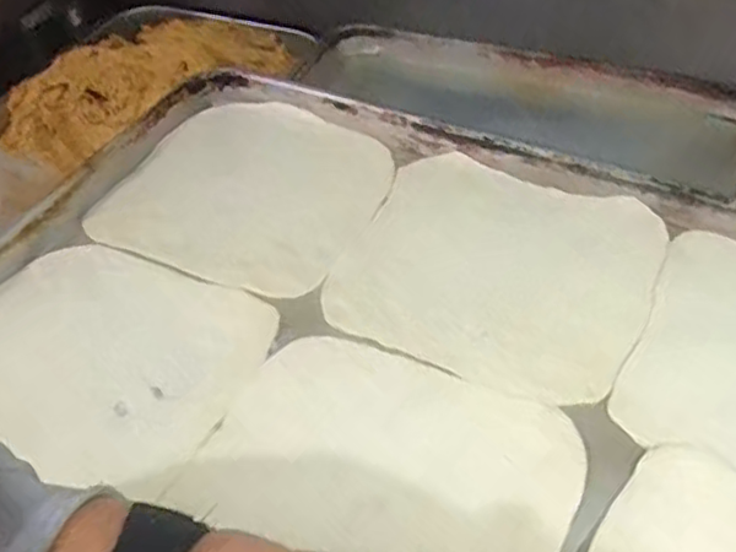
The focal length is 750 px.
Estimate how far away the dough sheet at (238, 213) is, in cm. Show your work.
Opposite edges: (83, 226), (393, 162)
Real size ≈ 23.6 cm
Size in pixels = √((393 - 83)² + (226 - 162)²) = 317 px
Depth = focal length · real size / size in pixels = 750 · 23.6 / 317 = 55.8 cm
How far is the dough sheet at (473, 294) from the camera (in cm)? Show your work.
Opposite edges: (342, 256), (642, 331)
Real size ≈ 20.3 cm
Size in pixels = √((642 - 342)² + (331 - 256)²) = 309 px
Depth = focal length · real size / size in pixels = 750 · 20.3 / 309 = 49.3 cm
